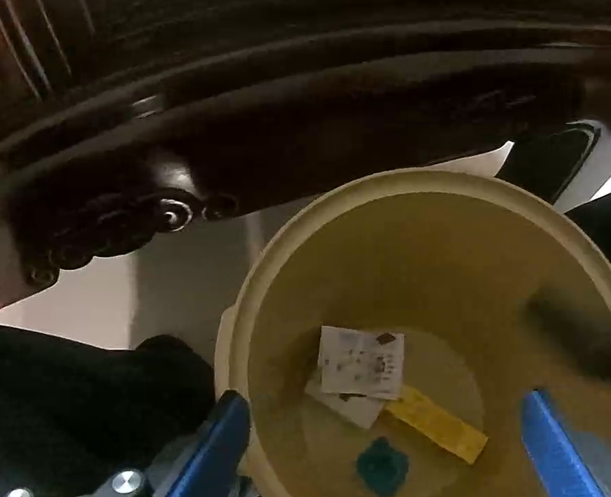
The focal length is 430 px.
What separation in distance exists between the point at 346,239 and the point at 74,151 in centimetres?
20.6

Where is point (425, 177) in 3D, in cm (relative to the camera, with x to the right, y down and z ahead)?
(8.7, -5.4, 30.2)

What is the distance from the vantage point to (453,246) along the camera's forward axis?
1.168 ft

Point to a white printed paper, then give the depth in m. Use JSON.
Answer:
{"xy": [360, 362], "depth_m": 0.436}

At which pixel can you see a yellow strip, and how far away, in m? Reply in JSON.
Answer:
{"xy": [438, 424], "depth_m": 0.404}

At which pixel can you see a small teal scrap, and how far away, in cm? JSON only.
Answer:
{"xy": [381, 466], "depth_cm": 39.2}

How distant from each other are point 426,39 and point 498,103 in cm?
9.3

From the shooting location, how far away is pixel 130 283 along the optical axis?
0.565 metres

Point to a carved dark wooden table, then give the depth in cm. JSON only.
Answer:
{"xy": [246, 32], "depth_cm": 20.3}

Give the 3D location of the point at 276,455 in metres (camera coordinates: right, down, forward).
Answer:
(-0.022, 0.127, 0.242)

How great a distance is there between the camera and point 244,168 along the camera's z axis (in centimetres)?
26.7

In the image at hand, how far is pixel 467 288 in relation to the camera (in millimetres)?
398

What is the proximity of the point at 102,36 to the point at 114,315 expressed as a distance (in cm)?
45.0

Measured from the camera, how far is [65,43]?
17.0cm

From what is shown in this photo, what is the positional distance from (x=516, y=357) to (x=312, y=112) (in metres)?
0.312

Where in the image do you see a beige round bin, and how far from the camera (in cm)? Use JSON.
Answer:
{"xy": [418, 182], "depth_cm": 30.2}

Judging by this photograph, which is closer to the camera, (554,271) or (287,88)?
(287,88)

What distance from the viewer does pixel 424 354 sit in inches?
18.03

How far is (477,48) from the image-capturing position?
245 mm

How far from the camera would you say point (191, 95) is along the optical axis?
221mm

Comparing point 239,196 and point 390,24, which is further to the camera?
point 239,196

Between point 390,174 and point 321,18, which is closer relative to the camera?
point 321,18
